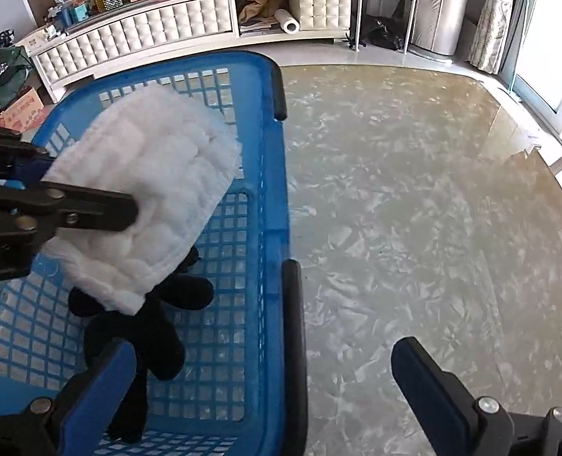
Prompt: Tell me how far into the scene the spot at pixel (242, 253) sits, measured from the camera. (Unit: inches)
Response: Around 10.5 inches.

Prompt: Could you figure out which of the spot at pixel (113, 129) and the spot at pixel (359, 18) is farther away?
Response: The spot at pixel (359, 18).

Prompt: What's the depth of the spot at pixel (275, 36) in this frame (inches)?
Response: Around 53.5 inches.

